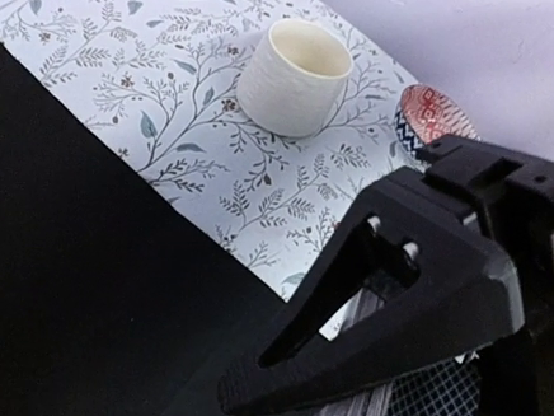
Measure the reddish patterned dish at (x=431, y=120) to the cream cup at (x=295, y=75), straight line.
23.1 centimetres

